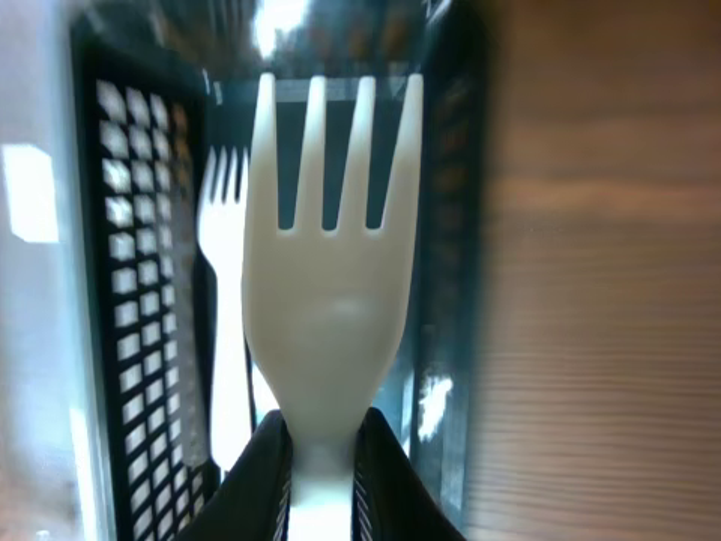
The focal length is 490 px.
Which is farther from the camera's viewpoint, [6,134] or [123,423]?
[6,134]

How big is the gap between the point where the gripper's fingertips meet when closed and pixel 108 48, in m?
0.135

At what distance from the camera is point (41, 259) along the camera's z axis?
0.242m

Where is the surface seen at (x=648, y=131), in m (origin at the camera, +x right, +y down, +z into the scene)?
(0.119, -0.058, 0.211)

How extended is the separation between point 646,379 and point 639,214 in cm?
7.6

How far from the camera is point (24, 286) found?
9.64 inches

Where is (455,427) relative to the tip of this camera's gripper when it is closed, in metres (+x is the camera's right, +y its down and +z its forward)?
(0.054, 0.042, 0.147)

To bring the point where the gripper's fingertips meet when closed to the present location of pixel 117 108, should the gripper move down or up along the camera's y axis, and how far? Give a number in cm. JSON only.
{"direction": "up", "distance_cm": 8.8}

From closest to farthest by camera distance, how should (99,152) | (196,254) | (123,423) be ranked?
(99,152) → (123,423) → (196,254)

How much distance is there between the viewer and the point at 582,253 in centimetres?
22.3

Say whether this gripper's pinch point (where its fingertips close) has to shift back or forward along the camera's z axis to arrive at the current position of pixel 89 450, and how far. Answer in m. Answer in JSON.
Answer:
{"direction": "forward", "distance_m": 0.066}

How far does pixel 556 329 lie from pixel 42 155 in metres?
0.263

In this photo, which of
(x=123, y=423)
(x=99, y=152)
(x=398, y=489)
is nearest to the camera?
(x=398, y=489)

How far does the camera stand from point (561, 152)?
0.706ft

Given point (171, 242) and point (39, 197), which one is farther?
point (39, 197)

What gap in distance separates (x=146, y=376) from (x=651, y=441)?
0.228 meters

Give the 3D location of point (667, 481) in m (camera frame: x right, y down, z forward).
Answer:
(0.143, 0.099, 0.240)

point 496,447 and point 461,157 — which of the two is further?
point 496,447

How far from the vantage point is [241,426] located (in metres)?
0.238

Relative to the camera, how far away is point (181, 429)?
217mm

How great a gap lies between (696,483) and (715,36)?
195 millimetres

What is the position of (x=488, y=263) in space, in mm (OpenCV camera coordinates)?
(58, -3, 226)

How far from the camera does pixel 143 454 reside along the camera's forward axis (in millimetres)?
186

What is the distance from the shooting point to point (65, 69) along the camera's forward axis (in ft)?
0.433

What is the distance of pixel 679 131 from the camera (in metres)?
0.211

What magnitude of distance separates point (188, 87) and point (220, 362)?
0.127 m

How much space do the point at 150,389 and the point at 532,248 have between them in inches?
6.83
